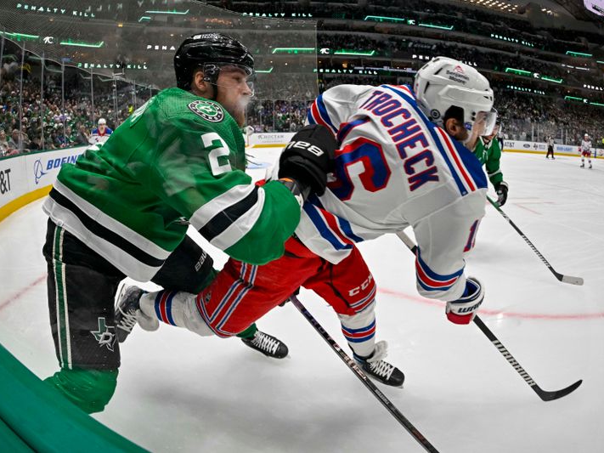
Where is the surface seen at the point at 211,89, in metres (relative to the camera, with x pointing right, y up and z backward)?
(-0.24, 0.36, -1.31)

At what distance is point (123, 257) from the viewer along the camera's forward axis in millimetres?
1198

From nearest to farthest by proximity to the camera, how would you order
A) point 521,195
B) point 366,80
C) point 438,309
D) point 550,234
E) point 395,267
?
point 438,309 → point 395,267 → point 550,234 → point 521,195 → point 366,80

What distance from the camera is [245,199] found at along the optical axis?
3.05 feet

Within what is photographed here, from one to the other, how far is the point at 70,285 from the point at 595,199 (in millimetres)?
7513

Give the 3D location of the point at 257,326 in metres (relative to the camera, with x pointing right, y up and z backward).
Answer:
(-0.22, -0.50, -2.48)

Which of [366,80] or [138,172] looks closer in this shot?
[138,172]

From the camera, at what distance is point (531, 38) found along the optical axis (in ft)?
90.6

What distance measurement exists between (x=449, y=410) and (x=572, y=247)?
3.13 meters

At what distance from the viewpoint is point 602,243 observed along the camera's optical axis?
442cm

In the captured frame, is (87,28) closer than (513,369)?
No

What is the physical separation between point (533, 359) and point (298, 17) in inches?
923

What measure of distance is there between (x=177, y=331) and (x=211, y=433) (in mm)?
809

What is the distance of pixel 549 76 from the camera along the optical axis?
93.1 ft

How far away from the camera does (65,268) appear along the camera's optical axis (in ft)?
3.90

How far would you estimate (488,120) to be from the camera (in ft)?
5.29

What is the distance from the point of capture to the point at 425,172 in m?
1.41

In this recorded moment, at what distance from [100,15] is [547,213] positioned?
5.80m

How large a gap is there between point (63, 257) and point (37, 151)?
3.08 metres

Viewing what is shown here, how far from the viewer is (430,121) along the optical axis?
5.11ft

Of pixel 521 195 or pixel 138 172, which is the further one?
pixel 521 195

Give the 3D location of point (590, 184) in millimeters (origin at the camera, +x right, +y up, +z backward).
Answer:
(5255, 773, -8912)

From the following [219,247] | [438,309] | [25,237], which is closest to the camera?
[219,247]
